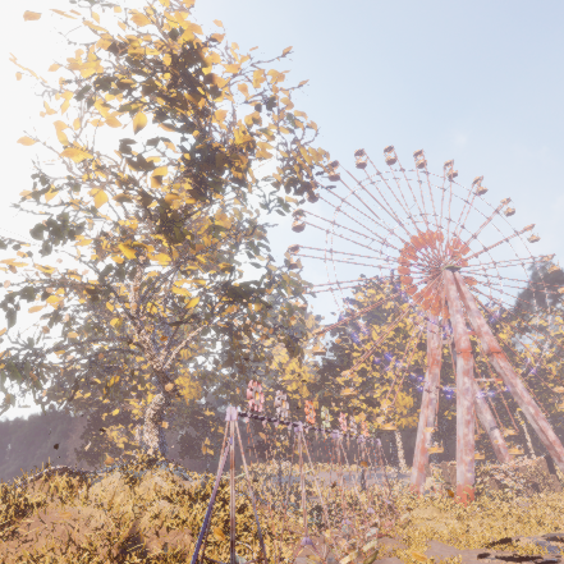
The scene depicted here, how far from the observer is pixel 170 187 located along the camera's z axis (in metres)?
23.1

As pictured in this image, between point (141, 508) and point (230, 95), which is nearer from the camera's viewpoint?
point (141, 508)

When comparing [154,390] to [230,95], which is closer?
[230,95]

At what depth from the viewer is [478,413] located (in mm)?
52379

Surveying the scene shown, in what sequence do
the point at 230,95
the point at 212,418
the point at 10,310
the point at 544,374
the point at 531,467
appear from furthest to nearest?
1. the point at 544,374
2. the point at 212,418
3. the point at 531,467
4. the point at 230,95
5. the point at 10,310

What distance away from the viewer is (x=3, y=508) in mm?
19607

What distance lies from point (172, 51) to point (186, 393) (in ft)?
148

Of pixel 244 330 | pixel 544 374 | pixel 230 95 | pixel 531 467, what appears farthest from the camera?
pixel 544 374

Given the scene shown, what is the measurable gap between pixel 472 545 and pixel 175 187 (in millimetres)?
24959

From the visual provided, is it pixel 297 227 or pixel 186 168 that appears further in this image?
pixel 297 227

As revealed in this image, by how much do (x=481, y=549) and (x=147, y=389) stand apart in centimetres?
3996

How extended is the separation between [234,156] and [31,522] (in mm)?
20409

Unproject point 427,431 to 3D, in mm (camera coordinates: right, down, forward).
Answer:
(15949, 16334, 44916)

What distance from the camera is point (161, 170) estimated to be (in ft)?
77.4

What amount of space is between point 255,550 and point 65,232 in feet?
56.7

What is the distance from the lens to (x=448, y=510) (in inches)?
1337

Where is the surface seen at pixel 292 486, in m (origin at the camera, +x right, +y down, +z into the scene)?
(1.41, 29.03, 58.34)

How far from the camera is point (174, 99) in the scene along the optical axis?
19.6 meters

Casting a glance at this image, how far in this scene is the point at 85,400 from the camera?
59.5m

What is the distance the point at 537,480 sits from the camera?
44173 millimetres

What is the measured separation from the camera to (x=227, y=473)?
75558mm

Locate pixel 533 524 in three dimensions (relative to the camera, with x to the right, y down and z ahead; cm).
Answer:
(1587, 1528, 2585)

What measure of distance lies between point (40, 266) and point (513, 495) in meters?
42.0
